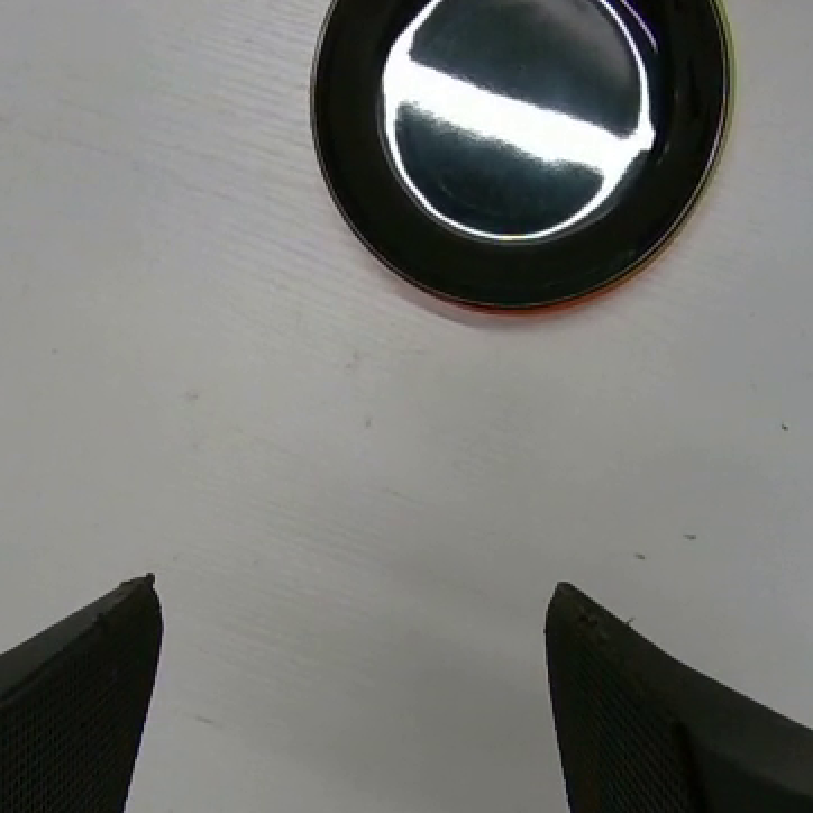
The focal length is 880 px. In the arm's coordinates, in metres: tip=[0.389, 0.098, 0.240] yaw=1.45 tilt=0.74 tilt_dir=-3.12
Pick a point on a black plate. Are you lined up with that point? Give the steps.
Black plate: at (517, 108)
Spot straight below the gripper: (440, 462)
Error right in the image ≈ 0.029 m
Error up in the image ≈ 0.137 m
Image right, in the arm's axes = (cos(yaw), sin(yaw)) = (cos(1.45), sin(1.45)) = (0.121, 0.993)
Image up, in the arm's axes = (-sin(yaw), cos(yaw)) = (-0.993, 0.121)
Move = error right * image right + error up * image up = 0.029 * (0.121, 0.993) + 0.137 * (-0.993, 0.121) = (-0.133, 0.045) m
Target = tip + move = (0.389, 0.098) + (-0.133, 0.045) = (0.256, 0.143) m
Length of the move = sqrt((-0.133)^2 + 0.045^2) = 0.140 m
Lined up (within 0.02 m)? 0.140 >= 0.02, so no
